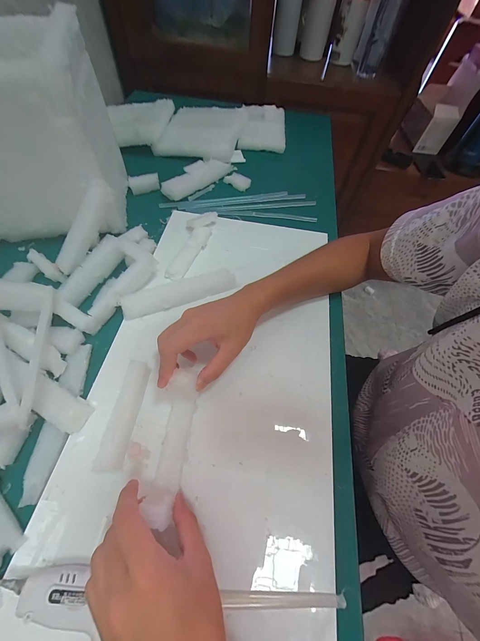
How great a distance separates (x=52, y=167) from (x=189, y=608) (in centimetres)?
48.3

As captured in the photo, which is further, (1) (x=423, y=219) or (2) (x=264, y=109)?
(2) (x=264, y=109)

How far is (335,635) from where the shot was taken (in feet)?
0.724

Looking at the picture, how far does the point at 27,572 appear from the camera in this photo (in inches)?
9.01

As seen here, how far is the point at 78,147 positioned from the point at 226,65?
2.086 ft

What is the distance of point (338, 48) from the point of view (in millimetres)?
786

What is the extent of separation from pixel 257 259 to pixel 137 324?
22.7 centimetres

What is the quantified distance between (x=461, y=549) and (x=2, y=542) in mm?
403

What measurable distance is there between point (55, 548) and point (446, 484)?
365 mm

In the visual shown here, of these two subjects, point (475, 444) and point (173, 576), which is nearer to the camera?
point (173, 576)

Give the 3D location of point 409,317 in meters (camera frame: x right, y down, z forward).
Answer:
(0.863, -0.015, 1.302)

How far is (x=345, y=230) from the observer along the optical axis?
3.573ft

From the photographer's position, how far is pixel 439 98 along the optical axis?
40.12 inches

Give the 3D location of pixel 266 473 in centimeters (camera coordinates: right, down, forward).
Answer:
(2.9, 16.9, 28.3)

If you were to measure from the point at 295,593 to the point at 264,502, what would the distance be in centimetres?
7.2

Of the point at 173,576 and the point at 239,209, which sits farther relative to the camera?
the point at 239,209

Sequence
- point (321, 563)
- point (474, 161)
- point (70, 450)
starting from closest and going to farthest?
point (321, 563)
point (70, 450)
point (474, 161)

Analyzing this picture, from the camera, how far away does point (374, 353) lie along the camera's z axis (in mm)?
1241

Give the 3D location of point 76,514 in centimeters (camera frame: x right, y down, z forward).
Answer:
(-16.4, 19.4, 25.6)

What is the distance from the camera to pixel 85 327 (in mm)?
350

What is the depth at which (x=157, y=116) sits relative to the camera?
61.6 centimetres

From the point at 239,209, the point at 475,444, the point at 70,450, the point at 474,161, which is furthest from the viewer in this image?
the point at 474,161

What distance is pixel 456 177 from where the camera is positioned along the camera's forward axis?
3.042ft
